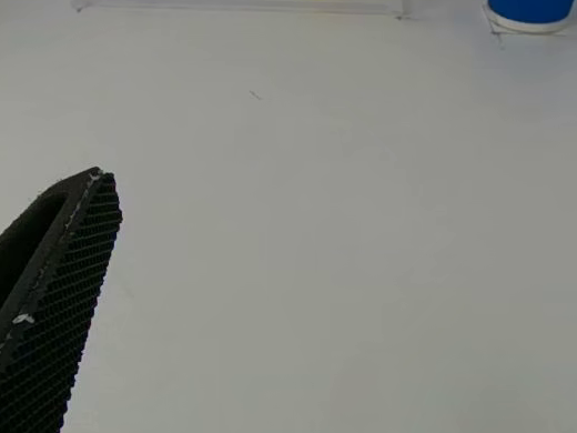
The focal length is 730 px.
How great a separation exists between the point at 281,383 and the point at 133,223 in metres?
0.12

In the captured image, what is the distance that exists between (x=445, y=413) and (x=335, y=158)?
0.532 ft

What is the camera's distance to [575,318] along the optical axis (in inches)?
11.32

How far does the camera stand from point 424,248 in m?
0.32

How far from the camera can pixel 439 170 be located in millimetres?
369

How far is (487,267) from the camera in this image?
31.2cm

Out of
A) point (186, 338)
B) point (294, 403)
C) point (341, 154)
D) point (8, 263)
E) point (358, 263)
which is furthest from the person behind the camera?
point (341, 154)

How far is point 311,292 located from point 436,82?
0.654ft

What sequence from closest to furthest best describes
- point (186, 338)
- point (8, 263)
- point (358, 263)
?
point (8, 263) < point (186, 338) < point (358, 263)

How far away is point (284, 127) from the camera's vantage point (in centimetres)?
40.2

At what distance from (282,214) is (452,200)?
8.3cm

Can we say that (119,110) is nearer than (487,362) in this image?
No

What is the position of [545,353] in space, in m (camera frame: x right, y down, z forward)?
(0.100, 0.053, 0.274)

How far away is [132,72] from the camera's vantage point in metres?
0.45

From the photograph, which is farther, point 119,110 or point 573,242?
point 119,110

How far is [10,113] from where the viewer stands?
41.3 centimetres

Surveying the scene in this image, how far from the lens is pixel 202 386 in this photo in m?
0.27

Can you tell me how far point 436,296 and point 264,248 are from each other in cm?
7.9

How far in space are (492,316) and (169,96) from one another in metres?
0.23

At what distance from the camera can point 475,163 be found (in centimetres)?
37.3

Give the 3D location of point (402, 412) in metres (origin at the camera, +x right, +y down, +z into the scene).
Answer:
(0.041, 0.069, 0.254)

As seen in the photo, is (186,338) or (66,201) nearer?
(66,201)

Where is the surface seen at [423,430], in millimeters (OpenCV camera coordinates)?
(47, 74, 248)
